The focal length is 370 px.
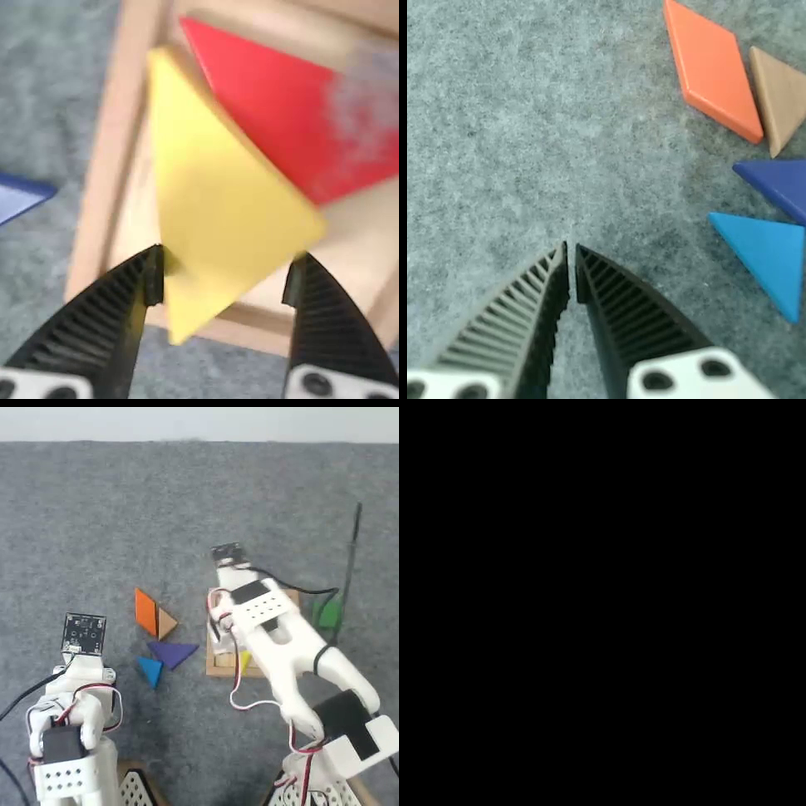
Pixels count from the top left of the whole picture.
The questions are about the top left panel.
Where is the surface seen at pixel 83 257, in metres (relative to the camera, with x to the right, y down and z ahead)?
(-0.040, 0.020, 0.128)

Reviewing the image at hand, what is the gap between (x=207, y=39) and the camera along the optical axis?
0.10 metres

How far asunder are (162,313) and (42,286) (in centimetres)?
4.8

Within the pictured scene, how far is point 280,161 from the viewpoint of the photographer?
114 millimetres

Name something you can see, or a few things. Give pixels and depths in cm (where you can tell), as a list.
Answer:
- square wooden tray (112, 166): 11.5 cm
- red triangle (286, 124): 11.0 cm
- yellow triangle (219, 191)

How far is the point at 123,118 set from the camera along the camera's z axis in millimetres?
110

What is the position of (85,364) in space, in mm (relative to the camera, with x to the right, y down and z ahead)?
(-24, 35, 79)

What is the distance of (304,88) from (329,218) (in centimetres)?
4.8

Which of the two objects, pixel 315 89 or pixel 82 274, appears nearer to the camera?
pixel 315 89

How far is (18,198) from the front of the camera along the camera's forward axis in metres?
0.12

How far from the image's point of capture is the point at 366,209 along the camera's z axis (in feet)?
0.43

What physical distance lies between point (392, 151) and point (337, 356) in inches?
2.48

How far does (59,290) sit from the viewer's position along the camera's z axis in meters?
0.15

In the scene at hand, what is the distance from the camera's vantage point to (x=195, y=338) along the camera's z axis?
15.3cm

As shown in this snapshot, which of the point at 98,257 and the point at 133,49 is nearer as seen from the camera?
the point at 133,49

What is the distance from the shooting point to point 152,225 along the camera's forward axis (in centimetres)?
13.1

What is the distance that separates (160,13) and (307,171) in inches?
2.42
